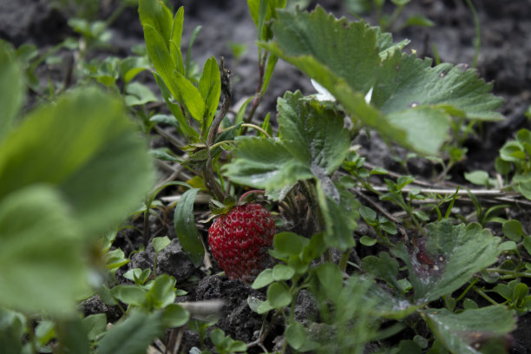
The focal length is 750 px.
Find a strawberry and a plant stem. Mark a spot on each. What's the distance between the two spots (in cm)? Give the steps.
Strawberry: at (242, 240), depth ≈ 30.8 cm
Plant stem: at (213, 134), depth ≈ 32.5 cm
Offset in the image plane ≈ 4.7 cm
Depth offset = 32.5 - 30.8 = 1.7 cm
Distance = √(offset in the image plane² + depth offset²) = √(4.7² + 1.7²) = 5.0 cm
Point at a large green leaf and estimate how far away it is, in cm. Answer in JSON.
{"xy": [386, 76], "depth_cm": 28.6}
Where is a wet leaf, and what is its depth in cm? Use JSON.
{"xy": [448, 258], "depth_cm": 29.5}
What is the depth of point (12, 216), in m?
0.206
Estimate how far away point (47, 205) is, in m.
0.203
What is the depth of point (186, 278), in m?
0.326
